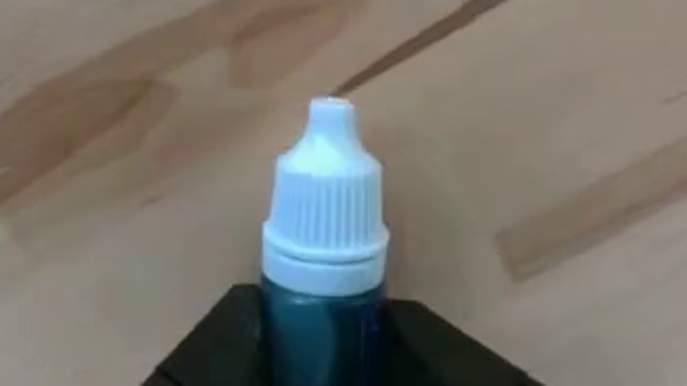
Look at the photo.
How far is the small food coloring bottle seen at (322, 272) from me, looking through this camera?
Estimated at 92 mm.
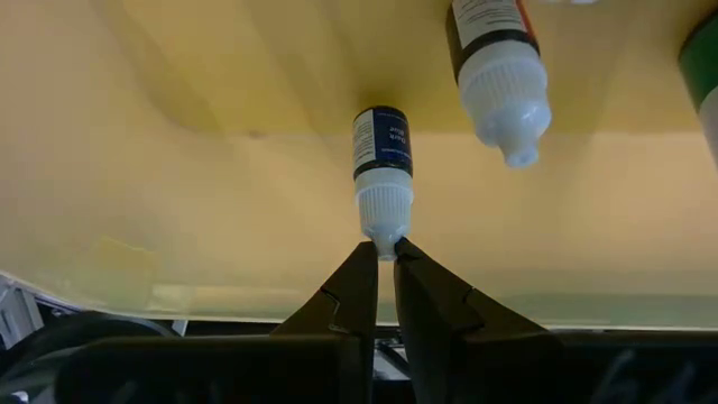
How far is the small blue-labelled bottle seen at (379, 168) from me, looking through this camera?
Estimated at 104 mm.
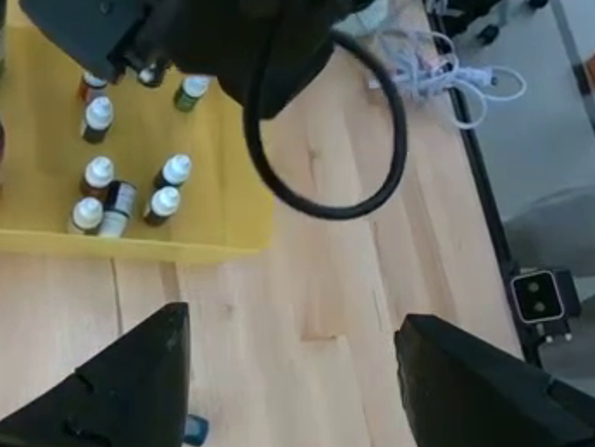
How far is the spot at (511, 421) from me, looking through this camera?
Estimated at 71 mm.
